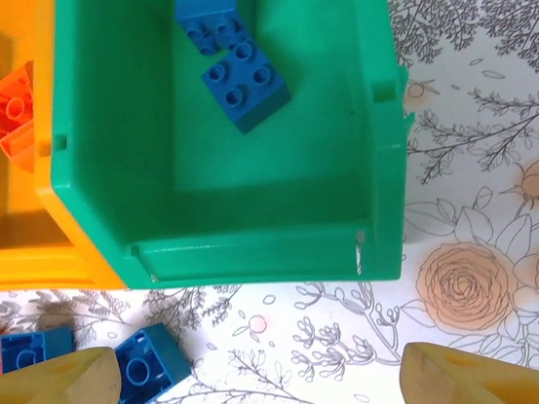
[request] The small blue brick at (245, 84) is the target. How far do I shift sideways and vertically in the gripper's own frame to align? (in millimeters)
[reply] left by 5 millimeters / up by 53 millimeters
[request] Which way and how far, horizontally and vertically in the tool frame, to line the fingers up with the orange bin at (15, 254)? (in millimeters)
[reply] left by 118 millimeters / down by 22 millimeters
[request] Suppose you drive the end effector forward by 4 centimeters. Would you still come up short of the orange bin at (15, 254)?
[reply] yes
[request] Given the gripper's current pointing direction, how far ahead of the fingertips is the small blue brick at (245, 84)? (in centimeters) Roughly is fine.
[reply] approximately 12 centimeters
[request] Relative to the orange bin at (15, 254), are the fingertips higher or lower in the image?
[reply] lower
